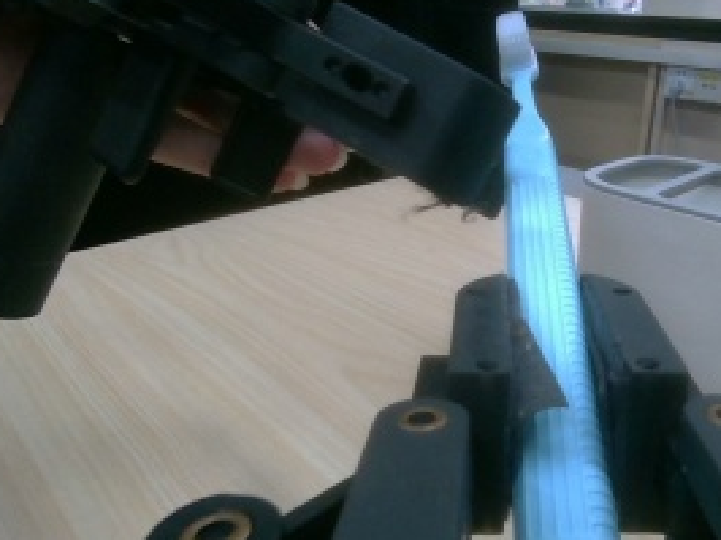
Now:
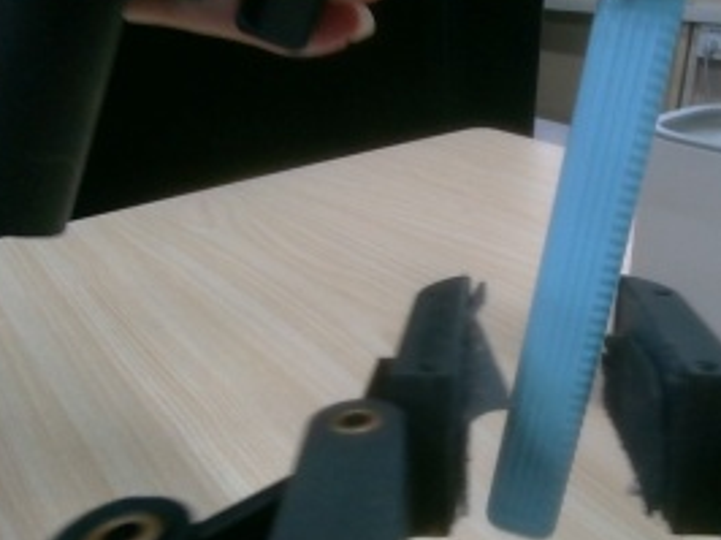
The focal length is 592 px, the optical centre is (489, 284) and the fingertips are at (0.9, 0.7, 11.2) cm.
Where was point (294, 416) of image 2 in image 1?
[254, 451]
